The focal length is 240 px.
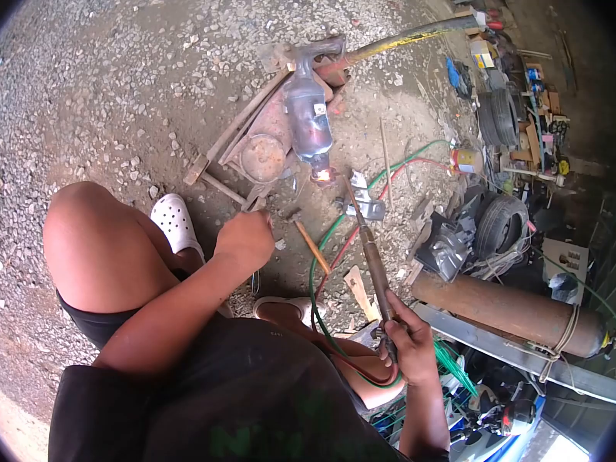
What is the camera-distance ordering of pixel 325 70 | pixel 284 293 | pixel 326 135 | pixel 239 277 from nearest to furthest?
pixel 239 277, pixel 326 135, pixel 325 70, pixel 284 293

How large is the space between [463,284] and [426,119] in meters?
0.976

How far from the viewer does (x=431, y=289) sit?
1197mm

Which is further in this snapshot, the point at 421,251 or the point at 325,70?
the point at 421,251

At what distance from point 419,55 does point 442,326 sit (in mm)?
1756

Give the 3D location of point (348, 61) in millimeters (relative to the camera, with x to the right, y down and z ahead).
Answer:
(118, -485, 543)

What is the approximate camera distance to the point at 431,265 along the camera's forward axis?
1.116 metres

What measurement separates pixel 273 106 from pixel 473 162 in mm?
1397

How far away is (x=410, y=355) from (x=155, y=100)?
0.853 meters

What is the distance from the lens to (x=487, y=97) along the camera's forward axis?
1546mm

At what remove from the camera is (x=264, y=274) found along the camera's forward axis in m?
0.787

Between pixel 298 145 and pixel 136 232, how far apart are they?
41.8 centimetres

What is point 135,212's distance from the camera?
0.274 meters

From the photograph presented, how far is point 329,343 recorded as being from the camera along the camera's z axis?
0.598 metres

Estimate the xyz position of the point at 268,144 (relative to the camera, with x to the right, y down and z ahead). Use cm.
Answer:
(-9.4, -20.8, 53.5)

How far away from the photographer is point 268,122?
21.63 inches

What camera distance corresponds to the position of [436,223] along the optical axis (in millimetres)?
1204

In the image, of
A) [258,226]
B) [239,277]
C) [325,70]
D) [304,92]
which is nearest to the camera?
[239,277]

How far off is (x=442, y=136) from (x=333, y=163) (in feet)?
3.306

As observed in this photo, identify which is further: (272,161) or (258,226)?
(272,161)

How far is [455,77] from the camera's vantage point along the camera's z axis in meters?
1.403

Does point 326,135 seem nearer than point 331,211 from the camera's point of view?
Yes

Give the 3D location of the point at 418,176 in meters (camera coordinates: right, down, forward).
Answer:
(0.623, -0.304, 1.203)
